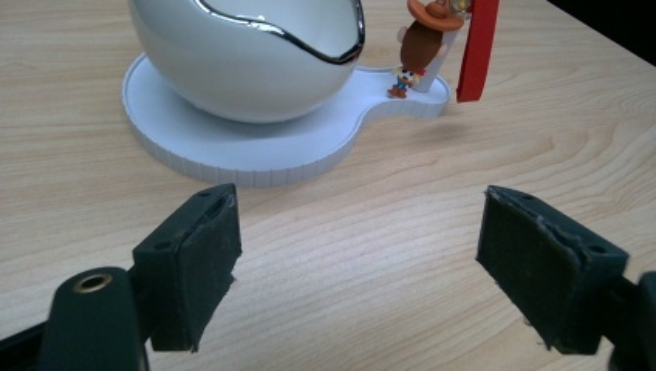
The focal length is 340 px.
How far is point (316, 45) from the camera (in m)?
0.256
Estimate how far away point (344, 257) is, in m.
0.189
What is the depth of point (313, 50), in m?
0.169
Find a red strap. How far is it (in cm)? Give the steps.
Location: (477, 79)
Endpoints: (465, 48), (490, 53)
Size in pixels = sqrt((490 - 465)**2 + (53 - 48)**2) = 25 px
True size ~ 1.8 cm
Distance from the camera = focal length * true size / size in pixels = 340 * 1.8 / 25 = 24.5 cm
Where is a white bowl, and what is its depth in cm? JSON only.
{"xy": [256, 57], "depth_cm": 15.9}
